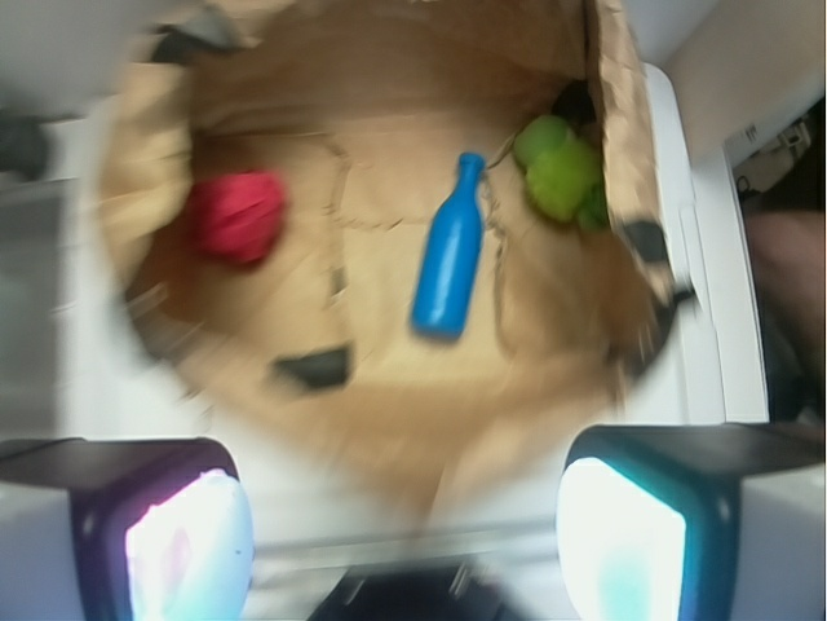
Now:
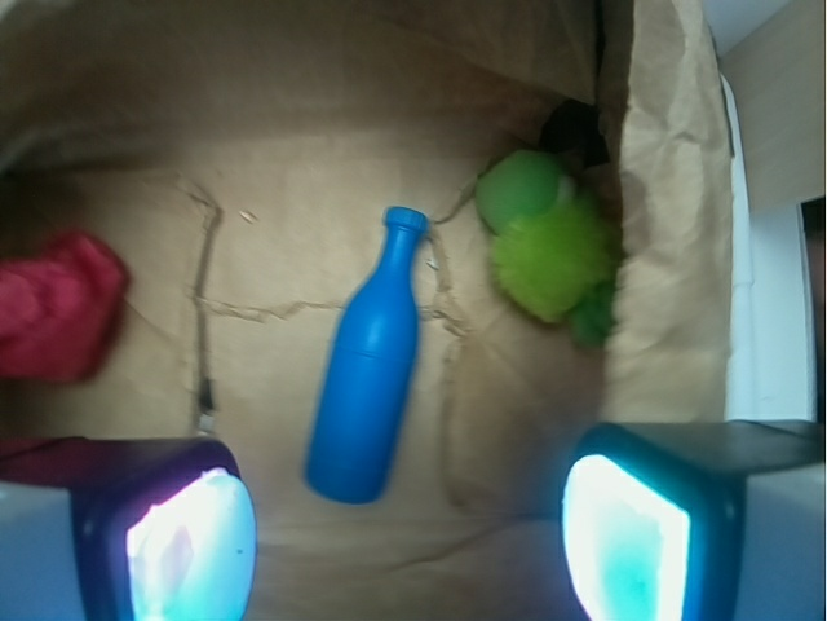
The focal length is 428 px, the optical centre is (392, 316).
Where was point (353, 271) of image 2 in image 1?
[435, 198]
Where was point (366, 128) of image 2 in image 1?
[441, 110]
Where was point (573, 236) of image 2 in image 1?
[576, 160]
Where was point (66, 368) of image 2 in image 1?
[259, 248]
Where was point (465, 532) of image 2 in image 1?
[515, 368]
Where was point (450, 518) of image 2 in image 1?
[504, 358]
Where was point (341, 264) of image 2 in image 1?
[427, 194]
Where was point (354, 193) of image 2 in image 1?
[434, 150]
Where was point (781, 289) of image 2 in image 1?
[721, 211]
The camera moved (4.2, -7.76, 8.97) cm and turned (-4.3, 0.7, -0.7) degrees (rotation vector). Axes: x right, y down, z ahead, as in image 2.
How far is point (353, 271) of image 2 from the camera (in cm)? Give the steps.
Match in image 1: (435, 198)
Lens distortion: small
With the camera's turn undone = (435, 198) rotated by (4.3, -0.7, 0.7) degrees = (432, 163)
Parallax in y = 163 - 271 = -108 px
Pixels from centre = 163 - 316 = -153 px
Depth = (focal length * move down - pixels from centre * move ahead) / parallax = (428 * (-7.76) - (-153) * 8.97) / (-108) = (-3321.28 - (-1372.41)) / (-108) = -1948.87 / (-108) = 18.0 cm
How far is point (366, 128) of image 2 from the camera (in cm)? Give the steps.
Match in image 1: (441, 110)
Lens distortion: small
With the camera's turn undone = (441, 110) rotated by (4.3, -0.7, 0.7) degrees = (440, 70)
Parallax in x = 440 - 366 = 74 px
Pixels from centre = 440 - 392 = 48 px
Depth = (focal length * move right - pixels from centre * move ahead) / parallax = (428 * 4.2 - 48 * 8.97) / 74 = (1797.6 - 430.56) / 74 = 1367.04 / 74 = 18.5 cm
